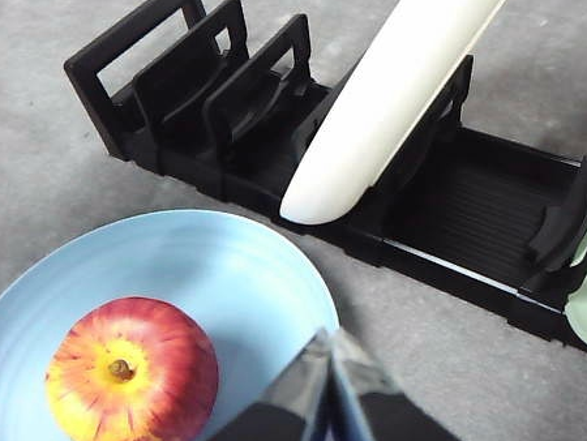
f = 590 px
- How much extra depth does the plate at pixel <205, 277> have over the apple at pixel <135, 377>? (in cm)
- 10.1 cm
- Check: the spot at <21, 418> nearer than 47 cm to camera?
- yes
- From this vantage point, how far off is the spot at <552, 5>? (in cm)
- 47.7 cm
